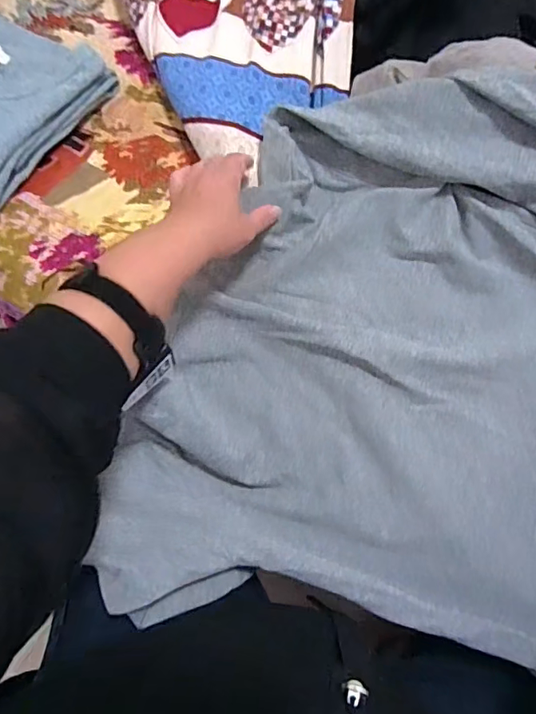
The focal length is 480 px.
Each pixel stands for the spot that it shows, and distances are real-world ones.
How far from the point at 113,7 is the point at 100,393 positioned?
0.60m

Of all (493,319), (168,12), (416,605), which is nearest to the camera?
(416,605)

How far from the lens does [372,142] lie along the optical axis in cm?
48.7

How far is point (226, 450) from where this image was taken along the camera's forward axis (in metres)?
0.47

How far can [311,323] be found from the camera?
46.6cm

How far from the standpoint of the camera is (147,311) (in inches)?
14.83

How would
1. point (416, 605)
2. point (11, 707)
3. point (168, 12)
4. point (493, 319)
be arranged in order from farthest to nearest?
1. point (168, 12)
2. point (493, 319)
3. point (416, 605)
4. point (11, 707)

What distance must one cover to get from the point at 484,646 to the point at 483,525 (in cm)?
11.6

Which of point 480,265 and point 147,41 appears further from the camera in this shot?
point 147,41

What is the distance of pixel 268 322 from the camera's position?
0.47 metres

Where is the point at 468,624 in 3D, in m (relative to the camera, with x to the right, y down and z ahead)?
(0.192, 0.257, 0.429)

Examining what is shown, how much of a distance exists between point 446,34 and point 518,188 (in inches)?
7.77

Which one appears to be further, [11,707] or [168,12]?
[168,12]

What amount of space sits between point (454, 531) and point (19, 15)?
0.81 metres

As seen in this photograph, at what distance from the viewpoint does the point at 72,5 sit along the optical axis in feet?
2.26

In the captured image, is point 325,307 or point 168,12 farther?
point 168,12

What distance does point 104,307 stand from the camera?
13.74 inches

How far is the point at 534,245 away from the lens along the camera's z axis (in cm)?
47.0

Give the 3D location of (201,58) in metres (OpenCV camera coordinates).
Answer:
(-0.070, -0.331, 0.571)

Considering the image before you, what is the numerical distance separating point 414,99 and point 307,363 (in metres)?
0.28

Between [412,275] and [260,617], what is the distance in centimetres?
39.2

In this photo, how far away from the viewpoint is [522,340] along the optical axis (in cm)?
48.1

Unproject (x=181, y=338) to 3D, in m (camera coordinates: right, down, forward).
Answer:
(-0.083, -0.017, 0.499)
